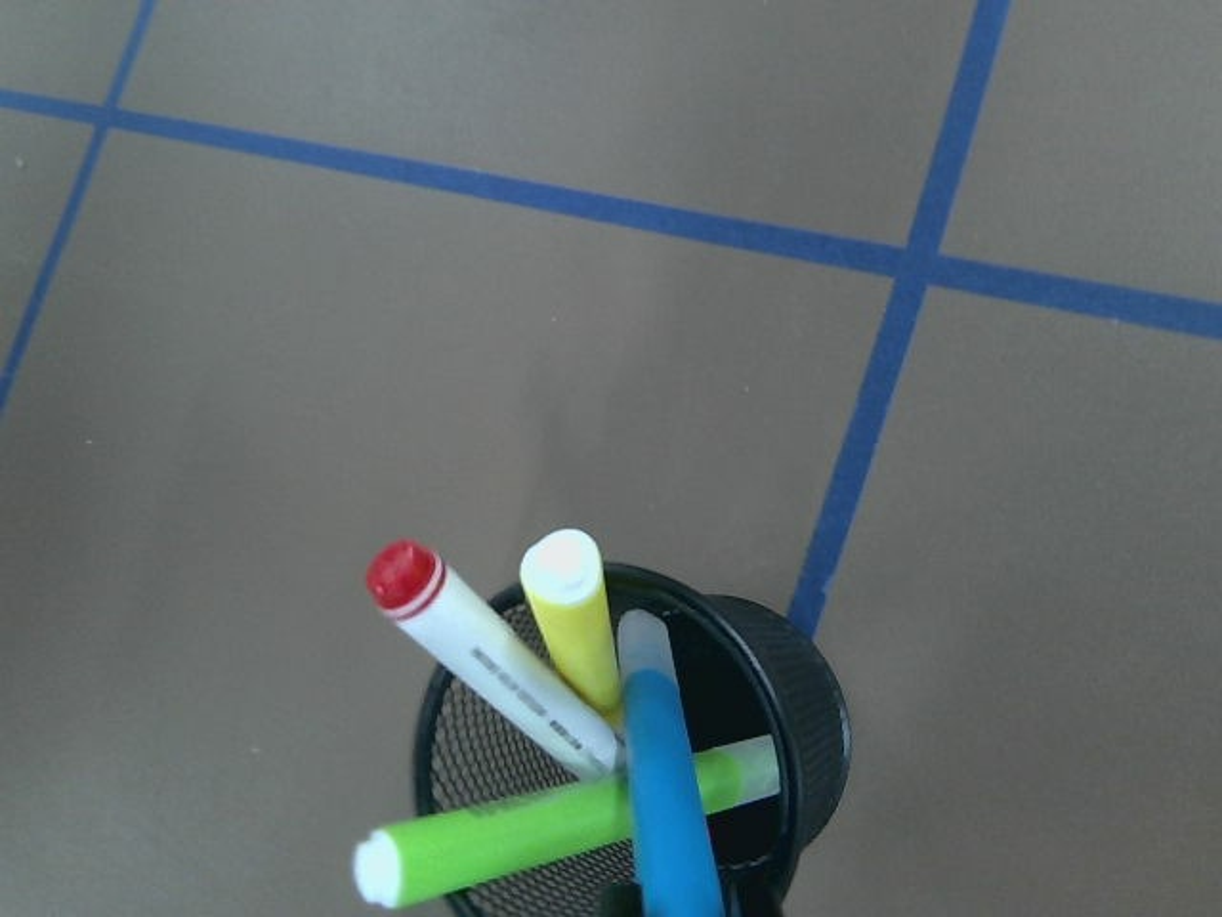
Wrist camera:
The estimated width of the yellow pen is fourteen millimetres.
